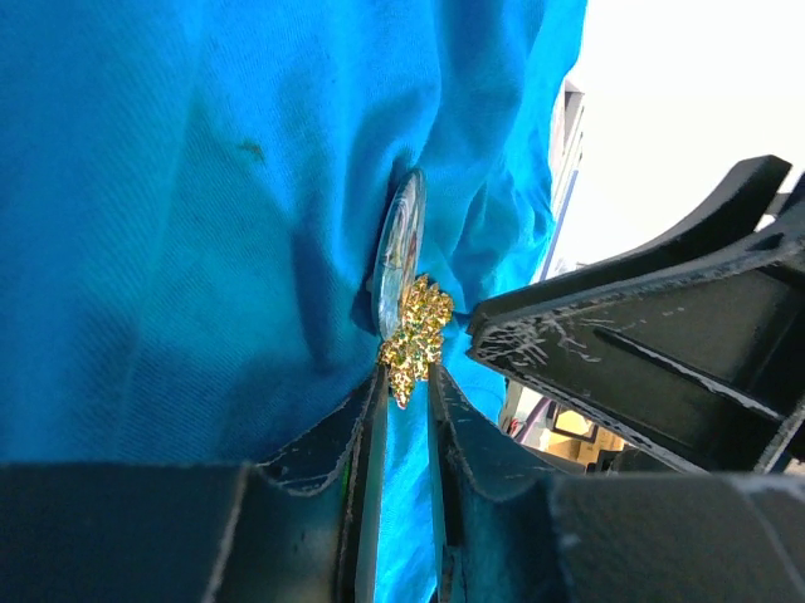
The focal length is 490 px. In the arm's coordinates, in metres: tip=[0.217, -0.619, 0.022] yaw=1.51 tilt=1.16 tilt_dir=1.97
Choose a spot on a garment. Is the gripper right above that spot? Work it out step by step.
Garment: at (205, 151)
Where the gripper would land: (394, 362)
Offset right in the image ≈ -0.057 m
Offset up in the image ≈ 0.072 m
Image right, in the arm's axes = (cos(yaw), sin(yaw)) = (cos(1.51), sin(1.51)) = (0.061, 0.998)
Image up, in the arm's axes = (-sin(yaw), cos(yaw)) = (-0.998, 0.061)
Move = offset right × image right + offset up × image up = -0.057 × (0.061, 0.998) + 0.072 × (-0.998, 0.061) = (-0.075, -0.052) m
New position = tip + move = (0.217, -0.619) + (-0.075, -0.052) = (0.142, -0.671) m
Distance to move = √((-0.075)² + (-0.052)²) = 0.091 m
Lined up (within 0.02 m)? 0.091 ≥ 0.02, so no
